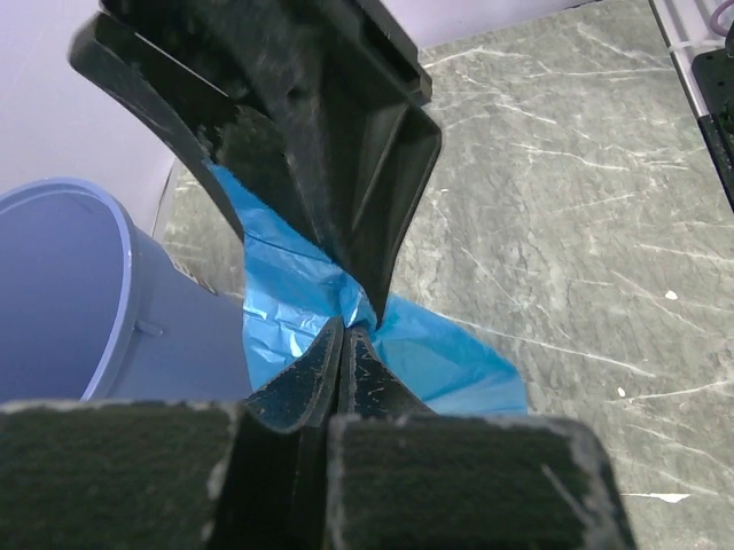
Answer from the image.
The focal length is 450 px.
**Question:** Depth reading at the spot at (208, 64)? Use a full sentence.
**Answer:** The distance between the lens and the spot at (208, 64) is 0.146 m.

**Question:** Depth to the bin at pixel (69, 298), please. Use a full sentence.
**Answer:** The depth of the bin at pixel (69, 298) is 0.422 m.

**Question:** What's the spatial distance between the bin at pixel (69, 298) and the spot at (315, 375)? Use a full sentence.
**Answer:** The 3D distance between the bin at pixel (69, 298) and the spot at (315, 375) comes to 0.424 m.

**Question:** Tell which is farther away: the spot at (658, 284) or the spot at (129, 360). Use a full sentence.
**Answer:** Between the spot at (658, 284) and the spot at (129, 360), the one lying at greater depth is the spot at (658, 284).

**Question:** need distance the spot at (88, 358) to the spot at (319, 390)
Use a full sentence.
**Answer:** The spot at (88, 358) and the spot at (319, 390) sit about 0.468 m from each other.

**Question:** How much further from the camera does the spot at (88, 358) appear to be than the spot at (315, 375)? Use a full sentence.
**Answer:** Behind the spot at (315, 375), at a greater camera distance, sits the spot at (88, 358), by 0.365 m.

